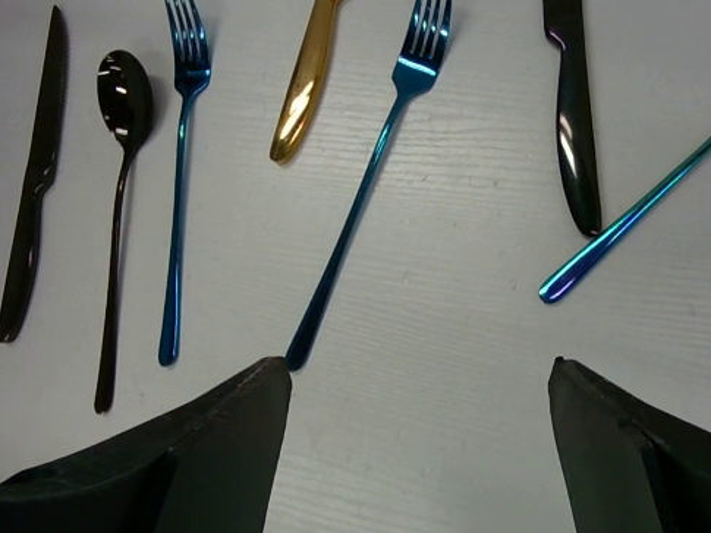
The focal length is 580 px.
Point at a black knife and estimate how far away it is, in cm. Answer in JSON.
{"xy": [50, 103], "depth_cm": 35.7}
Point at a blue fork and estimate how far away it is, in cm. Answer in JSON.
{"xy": [415, 72], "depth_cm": 29.7}
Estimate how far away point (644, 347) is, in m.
0.259
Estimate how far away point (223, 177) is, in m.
0.324
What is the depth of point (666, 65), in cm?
26.6
